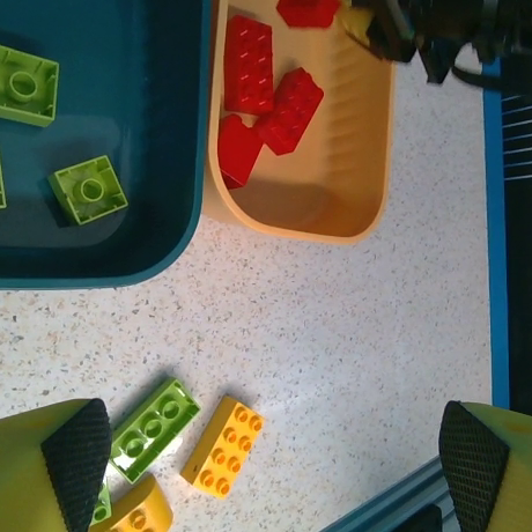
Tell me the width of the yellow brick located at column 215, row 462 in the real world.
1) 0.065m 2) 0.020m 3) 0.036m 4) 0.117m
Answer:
3
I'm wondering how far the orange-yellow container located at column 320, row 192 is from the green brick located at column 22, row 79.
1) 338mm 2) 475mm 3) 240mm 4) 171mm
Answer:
3
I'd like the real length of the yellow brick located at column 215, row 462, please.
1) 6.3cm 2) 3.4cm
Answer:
1
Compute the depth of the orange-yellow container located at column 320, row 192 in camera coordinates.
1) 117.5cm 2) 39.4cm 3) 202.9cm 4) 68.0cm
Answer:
2
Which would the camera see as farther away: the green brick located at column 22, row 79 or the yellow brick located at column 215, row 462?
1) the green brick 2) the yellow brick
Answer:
2
